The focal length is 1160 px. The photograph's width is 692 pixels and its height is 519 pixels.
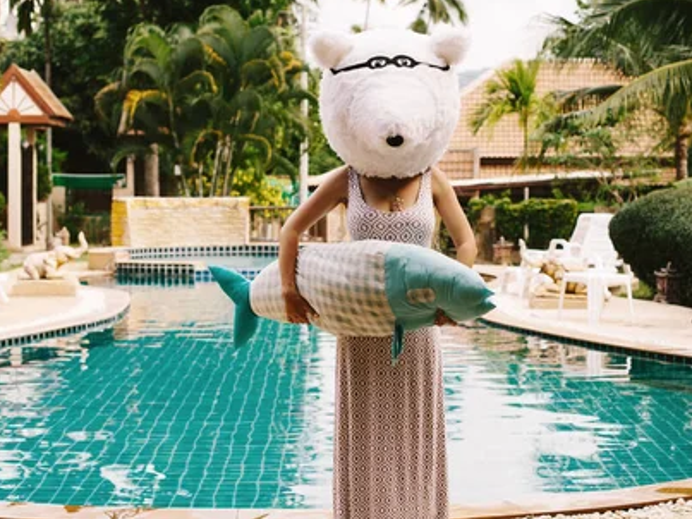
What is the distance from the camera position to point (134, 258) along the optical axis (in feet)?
82.4

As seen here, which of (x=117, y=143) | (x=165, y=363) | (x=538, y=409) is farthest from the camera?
(x=117, y=143)

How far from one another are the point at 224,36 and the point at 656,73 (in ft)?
47.4

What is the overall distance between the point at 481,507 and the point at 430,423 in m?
1.15

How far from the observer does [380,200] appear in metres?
4.12

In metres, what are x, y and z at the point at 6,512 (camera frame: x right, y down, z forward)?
(-1.47, 1.09, 5.05)

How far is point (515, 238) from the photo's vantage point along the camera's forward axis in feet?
81.7

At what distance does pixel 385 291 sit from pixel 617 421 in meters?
5.12

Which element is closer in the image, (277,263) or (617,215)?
(277,263)

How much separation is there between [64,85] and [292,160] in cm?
848

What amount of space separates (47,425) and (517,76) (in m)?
25.5

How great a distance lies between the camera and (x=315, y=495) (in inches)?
250

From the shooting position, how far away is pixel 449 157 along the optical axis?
1404 inches

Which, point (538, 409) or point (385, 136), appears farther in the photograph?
point (538, 409)

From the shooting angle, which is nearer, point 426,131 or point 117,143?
point 426,131

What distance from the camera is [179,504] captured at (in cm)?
617

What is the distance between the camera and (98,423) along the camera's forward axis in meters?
8.25

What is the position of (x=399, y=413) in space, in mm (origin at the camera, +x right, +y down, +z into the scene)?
(188, 541, 4071)

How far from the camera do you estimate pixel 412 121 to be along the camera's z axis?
12.8 feet

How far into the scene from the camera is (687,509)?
5.21 metres

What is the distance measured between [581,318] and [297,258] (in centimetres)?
1017

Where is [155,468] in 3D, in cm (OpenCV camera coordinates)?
(-114, 124, 694)

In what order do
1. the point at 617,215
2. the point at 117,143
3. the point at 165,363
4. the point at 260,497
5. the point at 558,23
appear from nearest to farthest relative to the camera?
the point at 260,497 → the point at 165,363 → the point at 617,215 → the point at 558,23 → the point at 117,143
